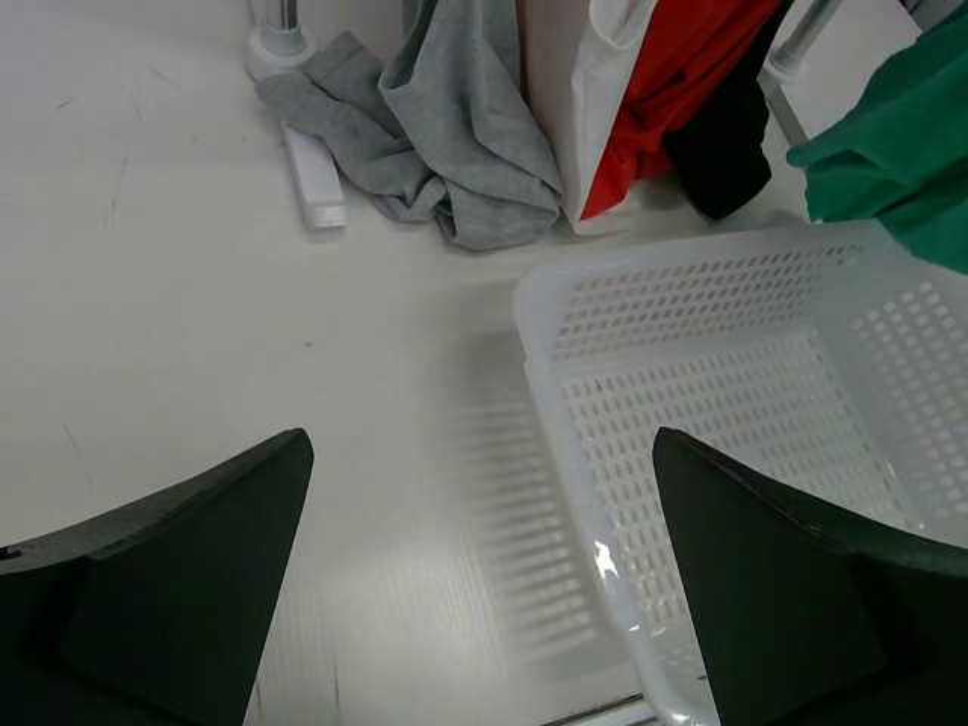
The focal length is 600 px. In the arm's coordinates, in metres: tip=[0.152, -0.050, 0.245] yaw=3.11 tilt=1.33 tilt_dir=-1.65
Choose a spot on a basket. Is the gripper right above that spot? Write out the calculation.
Basket: at (805, 348)
Going straight down, the gripper lands at: (413, 565)
Gap right in the picture ≈ 0.321 m
Gap up in the picture ≈ 0.182 m
Picture right, in the arm's axes = (cos(yaw), sin(yaw)) = (cos(3.11), sin(3.11)) = (-1.000, 0.032)
Picture up, in the arm's axes = (-sin(yaw), cos(yaw)) = (-0.032, -1.000)
Move = gap right × picture right + gap up × picture up = 0.321 × (-1.000, 0.032) + 0.182 × (-0.032, -1.000) = (-0.327, -0.172) m
Goal = tip + move = (0.152, -0.050) + (-0.327, -0.172) = (-0.175, -0.222) m
Length of the move = √((-0.327)² + (-0.172)²) = 0.369 m
Lined up (within 0.02 m)? 0.369 ≥ 0.02, so no
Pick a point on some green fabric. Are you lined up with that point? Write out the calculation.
Green fabric: at (893, 162)
Going straight down, the gripper lands at: (413, 565)
Gap right in the picture ≈ 0.285 m
Gap up in the picture ≈ 0.234 m
Picture right, in the arm's axes = (cos(yaw), sin(yaw)) = (cos(3.11), sin(3.11)) = (-1.000, 0.032)
Picture up, in the arm's axes = (-sin(yaw), cos(yaw)) = (-0.032, -1.000)
Move = gap right × picture right + gap up × picture up = 0.285 × (-1.000, 0.032) + 0.234 × (-0.032, -1.000) = (-0.292, -0.225) m
Goal = tip + move = (0.152, -0.050) + (-0.292, -0.225) = (-0.140, -0.275) m
Length of the move = √((-0.292)² + (-0.225)²) = 0.369 m
Lined up (within 0.02 m)? 0.369 ≥ 0.02, so no
